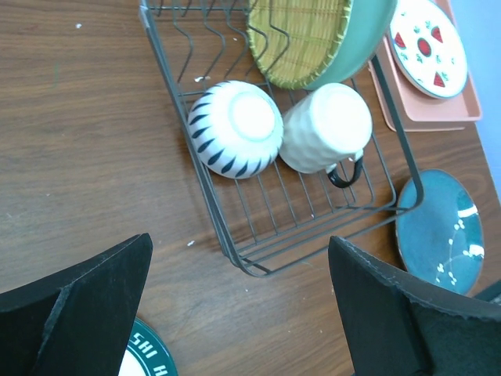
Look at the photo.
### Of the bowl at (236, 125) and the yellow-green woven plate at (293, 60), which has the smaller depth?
The bowl

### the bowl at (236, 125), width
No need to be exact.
4 inches

